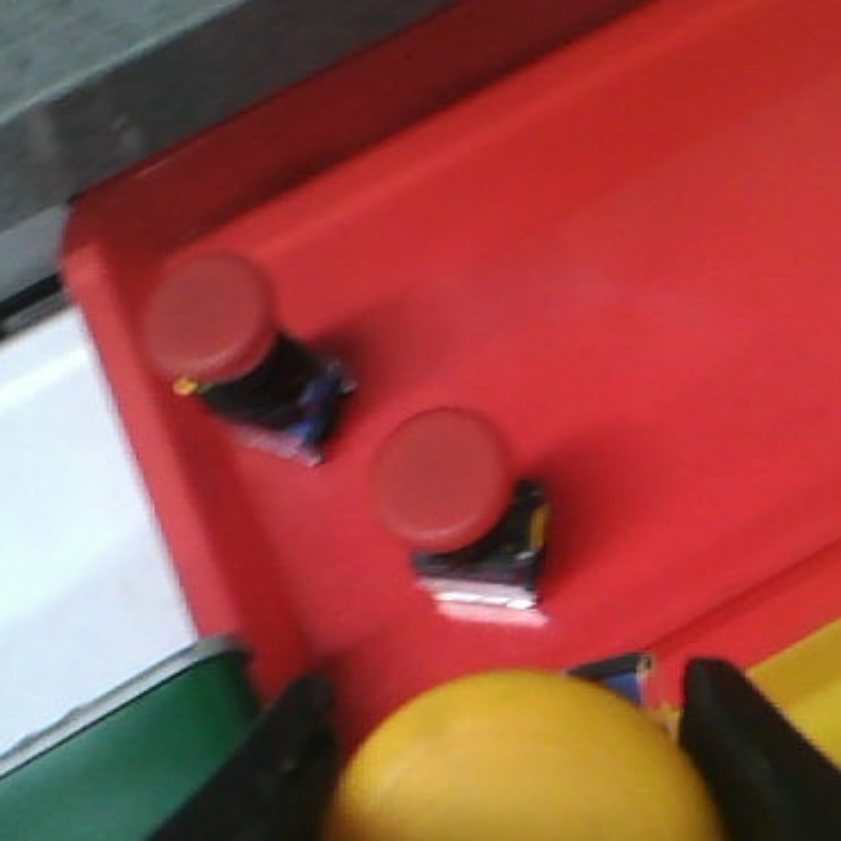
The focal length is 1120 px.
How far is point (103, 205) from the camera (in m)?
0.373
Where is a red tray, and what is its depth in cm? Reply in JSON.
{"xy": [837, 255], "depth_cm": 36.9}
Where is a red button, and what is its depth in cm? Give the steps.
Location: (444, 467)
Opposite edges: (433, 409), (453, 549)
Size in the image = √((453 − 433)² + (549 − 409)²) = 141 px
Actual size ≈ 3.7 cm
Distance from the camera = focal length × actual size / size in the image = 1120 × 3.7 / 141 = 29.4 cm
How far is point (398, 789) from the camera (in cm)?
9.1
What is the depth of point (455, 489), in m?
0.279
